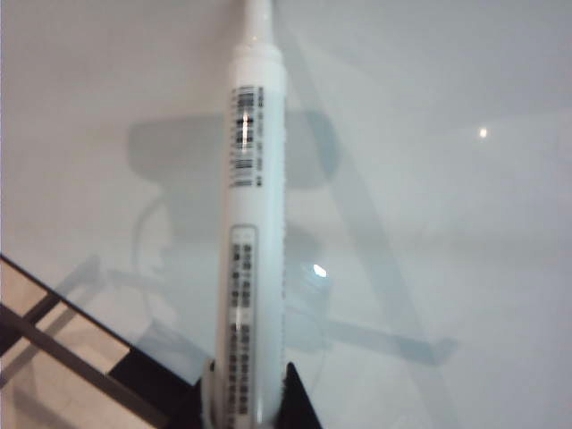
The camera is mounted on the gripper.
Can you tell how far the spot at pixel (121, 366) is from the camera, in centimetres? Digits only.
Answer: 43
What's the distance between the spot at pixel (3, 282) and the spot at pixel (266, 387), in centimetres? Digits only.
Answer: 125
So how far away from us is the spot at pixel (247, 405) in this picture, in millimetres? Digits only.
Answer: 78
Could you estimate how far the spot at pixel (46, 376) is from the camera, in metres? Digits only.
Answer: 1.01
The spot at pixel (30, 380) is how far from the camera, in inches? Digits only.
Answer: 40
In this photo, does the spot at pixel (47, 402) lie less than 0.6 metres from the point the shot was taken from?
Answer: No
